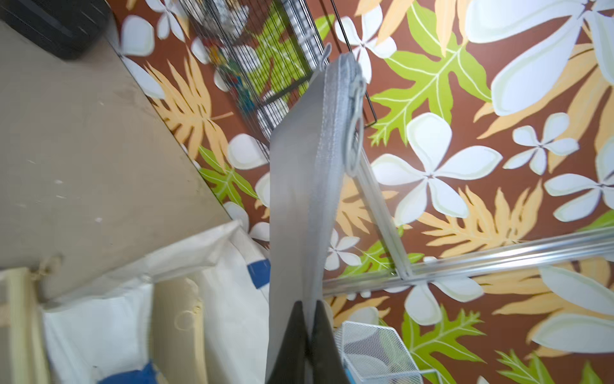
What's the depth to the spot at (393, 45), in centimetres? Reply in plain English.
In camera coordinates, the spot at (393, 45) has a depth of 35.0 cm.
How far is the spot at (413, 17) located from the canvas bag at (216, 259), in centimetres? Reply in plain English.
Measured point to point, the spot at (413, 17) and the canvas bag at (216, 259) are 42.5 cm apart.
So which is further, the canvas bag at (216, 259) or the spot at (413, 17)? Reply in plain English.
Given the canvas bag at (216, 259) and the spot at (413, 17), the farther one from the lens is the spot at (413, 17).
